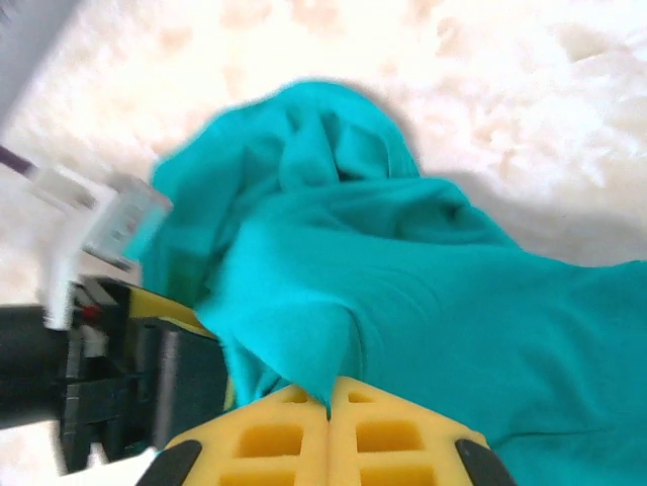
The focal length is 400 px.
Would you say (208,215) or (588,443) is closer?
(588,443)

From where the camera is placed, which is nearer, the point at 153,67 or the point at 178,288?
the point at 178,288

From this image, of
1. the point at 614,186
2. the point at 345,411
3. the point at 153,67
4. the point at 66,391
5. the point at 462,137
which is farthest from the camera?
the point at 153,67

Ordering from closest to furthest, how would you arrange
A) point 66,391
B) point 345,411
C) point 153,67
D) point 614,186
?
1. point 345,411
2. point 66,391
3. point 614,186
4. point 153,67

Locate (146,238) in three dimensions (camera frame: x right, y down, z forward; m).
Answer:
(-0.090, -0.005, 0.200)

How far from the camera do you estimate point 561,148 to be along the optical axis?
24.2 centimetres

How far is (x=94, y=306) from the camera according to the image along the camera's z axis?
19.4 cm

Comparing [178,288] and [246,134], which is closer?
[178,288]

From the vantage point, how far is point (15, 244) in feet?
1.339

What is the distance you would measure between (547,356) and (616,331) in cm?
3.6

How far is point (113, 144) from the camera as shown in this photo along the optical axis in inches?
15.92

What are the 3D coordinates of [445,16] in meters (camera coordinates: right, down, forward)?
(0.094, -0.179, 0.306)

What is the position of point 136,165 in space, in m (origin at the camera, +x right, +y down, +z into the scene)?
(-0.179, -0.078, 0.378)

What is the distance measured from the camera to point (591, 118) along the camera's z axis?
24.1 centimetres

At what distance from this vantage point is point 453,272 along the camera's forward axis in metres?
0.192

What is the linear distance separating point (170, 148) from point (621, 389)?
1.228 feet

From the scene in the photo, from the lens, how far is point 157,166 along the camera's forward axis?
0.339m

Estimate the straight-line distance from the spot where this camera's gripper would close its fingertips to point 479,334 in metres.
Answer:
0.125

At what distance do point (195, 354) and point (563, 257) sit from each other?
0.204 m

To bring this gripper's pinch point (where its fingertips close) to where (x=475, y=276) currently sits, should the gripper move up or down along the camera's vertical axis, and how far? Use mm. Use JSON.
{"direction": "up", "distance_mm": 21}

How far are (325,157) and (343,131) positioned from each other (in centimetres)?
2.7

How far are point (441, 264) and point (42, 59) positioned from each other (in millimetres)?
658

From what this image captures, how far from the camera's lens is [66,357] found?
18.1 centimetres

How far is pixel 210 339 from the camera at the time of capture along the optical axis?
7.74 inches

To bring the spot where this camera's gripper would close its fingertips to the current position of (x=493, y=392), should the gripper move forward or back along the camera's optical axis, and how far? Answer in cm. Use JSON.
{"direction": "forward", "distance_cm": 9.5}

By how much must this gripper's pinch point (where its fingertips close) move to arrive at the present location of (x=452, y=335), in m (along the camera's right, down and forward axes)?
(0.060, 0.007, 0.095)
